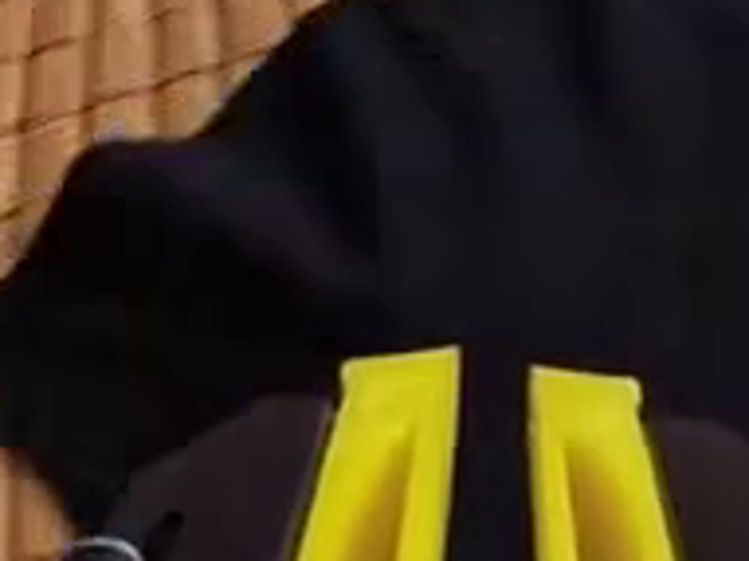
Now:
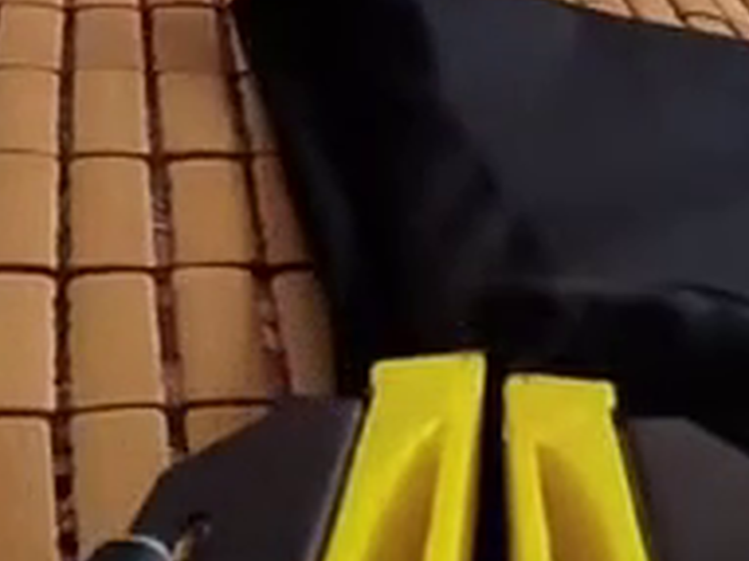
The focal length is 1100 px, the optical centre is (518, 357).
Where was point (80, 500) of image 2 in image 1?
out of view
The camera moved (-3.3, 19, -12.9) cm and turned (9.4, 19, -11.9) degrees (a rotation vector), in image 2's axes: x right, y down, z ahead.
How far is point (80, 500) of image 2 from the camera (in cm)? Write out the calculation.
In image 1: out of view, so can't triangulate
Depth by eye ≈ 24.1 cm
